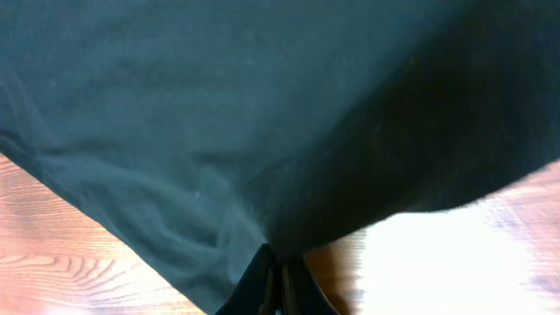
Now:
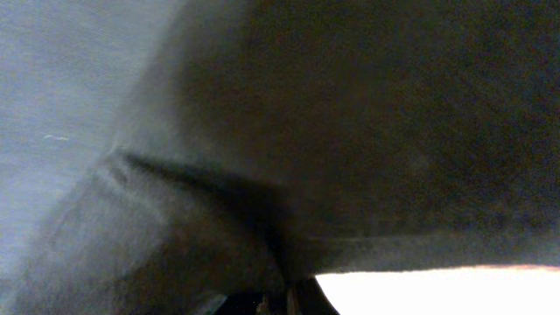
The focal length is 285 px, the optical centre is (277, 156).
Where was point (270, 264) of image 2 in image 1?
on the gripper
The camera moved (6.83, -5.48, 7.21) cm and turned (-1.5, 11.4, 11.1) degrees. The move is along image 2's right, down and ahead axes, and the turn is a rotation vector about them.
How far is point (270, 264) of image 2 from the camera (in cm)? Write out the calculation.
In image 1: it moves with the camera, so can't triangulate
Depth ~ 8.0 cm
